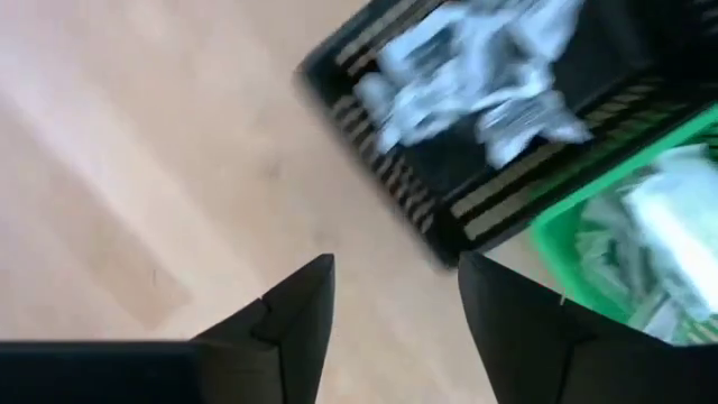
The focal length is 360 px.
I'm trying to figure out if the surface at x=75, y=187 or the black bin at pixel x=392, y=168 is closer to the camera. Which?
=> The black bin at pixel x=392, y=168 is nearer.
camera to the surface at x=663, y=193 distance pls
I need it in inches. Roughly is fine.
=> About 6 inches from the camera.
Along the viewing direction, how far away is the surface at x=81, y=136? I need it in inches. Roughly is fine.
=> Estimated at 8 inches.
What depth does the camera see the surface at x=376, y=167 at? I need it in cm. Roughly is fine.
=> Roughly 16 centimetres from the viewpoint.
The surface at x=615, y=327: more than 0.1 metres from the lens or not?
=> No.
